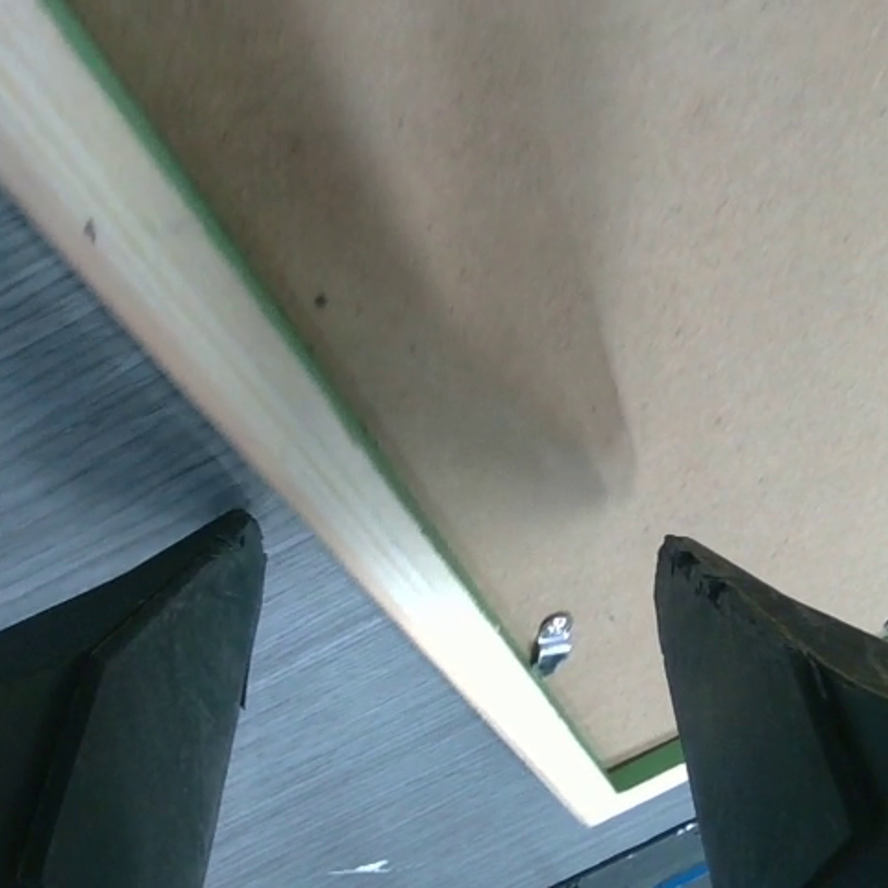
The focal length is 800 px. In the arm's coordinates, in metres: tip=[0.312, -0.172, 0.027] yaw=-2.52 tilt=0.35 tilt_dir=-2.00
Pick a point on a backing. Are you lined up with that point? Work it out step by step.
Backing: pixel (805, 241)
Going straight down, the gripper lands at: (439, 494)
Offset right in the picture ≈ 0.068 m
Offset up in the picture ≈ 0.047 m
Picture right, in the arm's axes = (cos(yaw), sin(yaw)) = (cos(-2.52), sin(-2.52)) = (-0.813, -0.582)
Picture up, in the arm's axes = (-sin(yaw), cos(yaw)) = (0.582, -0.813)
Move = offset right × picture right + offset up × picture up = 0.068 × (-0.813, -0.582) + 0.047 × (0.582, -0.813) = (-0.028, -0.078) m
Goal = tip + move = (0.312, -0.172) + (-0.028, -0.078) = (0.284, -0.250) m
Length of the move = √((-0.028)² + (-0.078)²) = 0.083 m
Lined up (within 0.02 m)? 0.083 ≥ 0.02, so no
